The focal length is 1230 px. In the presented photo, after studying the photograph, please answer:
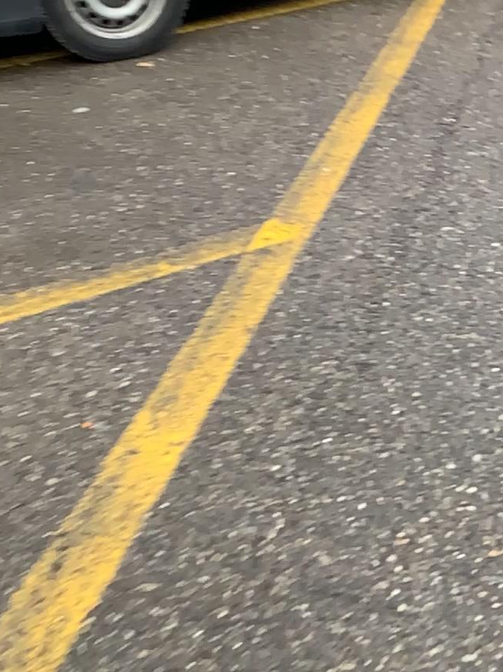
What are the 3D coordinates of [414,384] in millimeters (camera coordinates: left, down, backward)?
(-344, 102, -2587)

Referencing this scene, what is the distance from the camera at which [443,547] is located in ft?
6.90

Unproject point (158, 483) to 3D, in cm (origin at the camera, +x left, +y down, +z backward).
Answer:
(17, 28, -235)

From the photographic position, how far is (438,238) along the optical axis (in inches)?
128

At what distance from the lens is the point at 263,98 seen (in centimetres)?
451

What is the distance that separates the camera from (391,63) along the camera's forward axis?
189 inches

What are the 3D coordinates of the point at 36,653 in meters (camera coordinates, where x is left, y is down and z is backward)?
(0.33, 0.49, -1.96)

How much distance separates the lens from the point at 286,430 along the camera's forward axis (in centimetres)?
247

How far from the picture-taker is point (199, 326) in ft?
9.53

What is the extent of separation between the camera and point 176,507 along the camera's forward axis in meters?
2.28

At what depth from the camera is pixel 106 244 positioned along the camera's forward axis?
3.38 meters

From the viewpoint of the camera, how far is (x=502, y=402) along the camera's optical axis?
2498 millimetres
